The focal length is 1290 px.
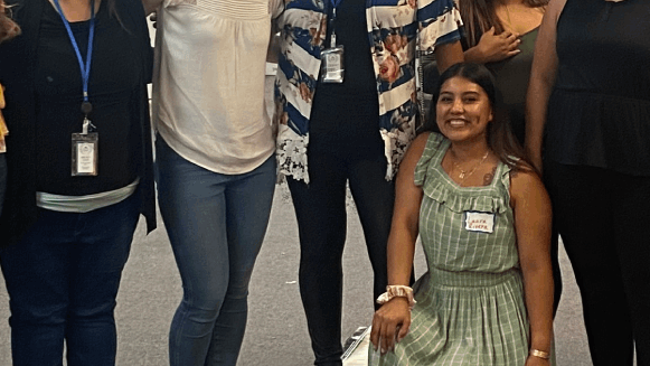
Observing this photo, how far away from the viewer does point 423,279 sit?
3.45m

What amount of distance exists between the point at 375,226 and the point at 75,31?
0.92 meters

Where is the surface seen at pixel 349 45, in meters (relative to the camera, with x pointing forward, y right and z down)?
(3.20, 0.06, -0.34)

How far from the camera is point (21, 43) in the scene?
2.89 m

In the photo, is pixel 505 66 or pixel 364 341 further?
pixel 364 341

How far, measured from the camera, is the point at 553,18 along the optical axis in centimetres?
316

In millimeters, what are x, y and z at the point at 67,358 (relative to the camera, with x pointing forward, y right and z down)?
(3120, -606, 415)

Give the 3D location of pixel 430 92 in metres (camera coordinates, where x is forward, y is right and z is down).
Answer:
(3.40, 0.28, -0.24)

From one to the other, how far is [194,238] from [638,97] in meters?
1.13

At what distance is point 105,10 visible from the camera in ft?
9.77

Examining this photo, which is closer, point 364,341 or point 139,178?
point 139,178

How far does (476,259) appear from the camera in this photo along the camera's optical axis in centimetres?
325

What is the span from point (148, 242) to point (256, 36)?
9.61 ft

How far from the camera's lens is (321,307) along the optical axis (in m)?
3.45

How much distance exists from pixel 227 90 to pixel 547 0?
95cm

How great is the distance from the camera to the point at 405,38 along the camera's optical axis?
3246 millimetres

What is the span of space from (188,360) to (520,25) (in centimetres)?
123

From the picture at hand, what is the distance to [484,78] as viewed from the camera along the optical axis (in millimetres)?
3195

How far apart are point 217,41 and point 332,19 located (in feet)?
0.96

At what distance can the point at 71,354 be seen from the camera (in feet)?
10.3
